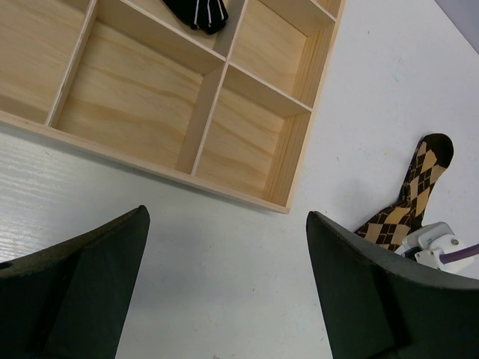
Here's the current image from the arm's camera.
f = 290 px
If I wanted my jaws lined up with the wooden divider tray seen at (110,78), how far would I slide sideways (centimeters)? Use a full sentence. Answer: I need to move sideways to line up with the wooden divider tray seen at (110,78), and the move is 10.8 cm to the left.
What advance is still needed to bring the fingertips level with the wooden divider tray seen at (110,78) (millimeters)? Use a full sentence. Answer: The forward offset of the wooden divider tray seen at (110,78) from the gripper's fingertips along the gripper's axis is 148 mm.
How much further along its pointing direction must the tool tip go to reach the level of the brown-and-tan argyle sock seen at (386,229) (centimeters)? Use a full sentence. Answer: The approach-axis offset between the TCP and the brown-and-tan argyle sock seen at (386,229) is 13.7 cm.
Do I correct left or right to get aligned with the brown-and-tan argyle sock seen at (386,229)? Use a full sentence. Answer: With the gripper as reference, the brown-and-tan argyle sock seen at (386,229) sits to the right.
